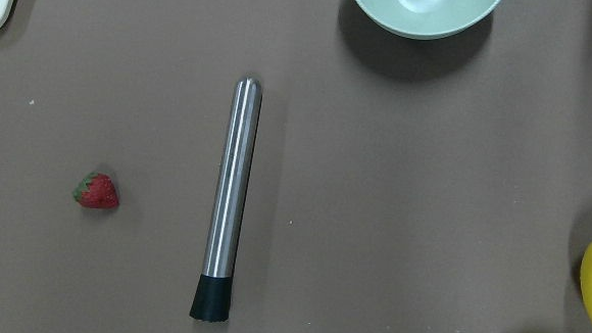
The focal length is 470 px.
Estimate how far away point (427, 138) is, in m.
0.40
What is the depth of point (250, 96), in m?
0.41
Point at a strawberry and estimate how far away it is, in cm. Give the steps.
Position in the image: (96, 191)
Edges: (95, 173), (95, 207)
Size in the image = 207 - 173 = 34 px
Physical size: about 3.0 cm
Distance = focal length * physical size / size in the image = 470 * 3.0 / 34 = 41.5 cm
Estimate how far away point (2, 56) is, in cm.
47.6
